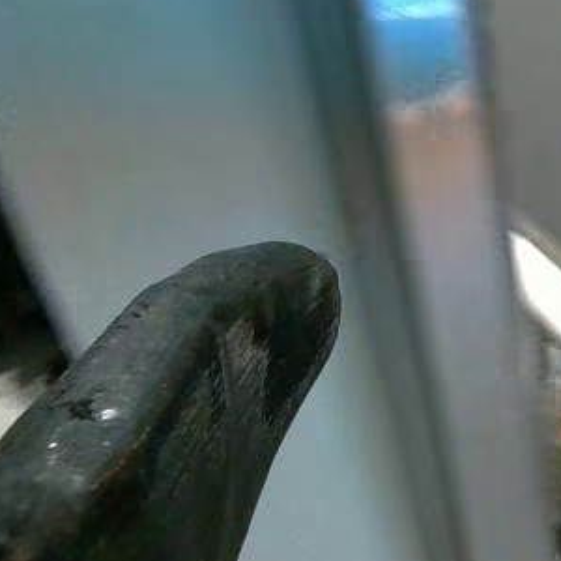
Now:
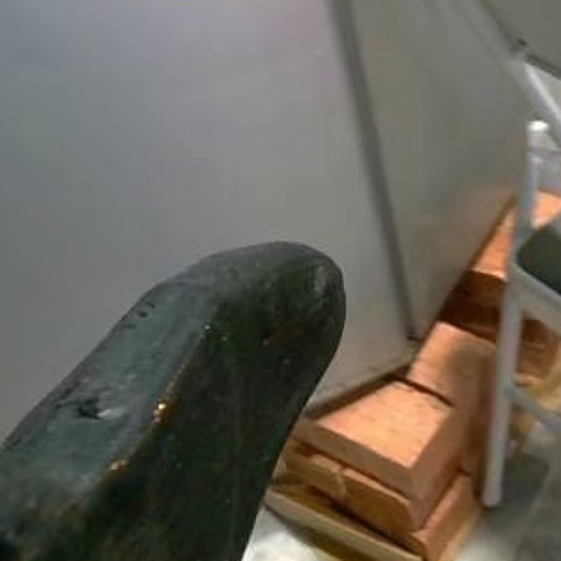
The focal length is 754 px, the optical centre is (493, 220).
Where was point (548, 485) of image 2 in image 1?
out of view
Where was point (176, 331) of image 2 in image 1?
on the gripper
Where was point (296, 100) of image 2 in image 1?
hidden
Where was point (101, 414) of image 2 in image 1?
on the gripper
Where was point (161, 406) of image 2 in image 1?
on the gripper
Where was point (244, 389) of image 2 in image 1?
on the gripper
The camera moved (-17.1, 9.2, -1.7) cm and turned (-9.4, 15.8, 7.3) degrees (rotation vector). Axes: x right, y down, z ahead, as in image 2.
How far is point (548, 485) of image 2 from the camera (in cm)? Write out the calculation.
In image 1: out of view, so can't triangulate
Depth by eye ≈ 93.9 cm
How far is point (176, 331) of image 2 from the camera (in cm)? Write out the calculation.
In image 1: it moves with the camera, so can't triangulate
Depth by eye ≈ 6.9 cm
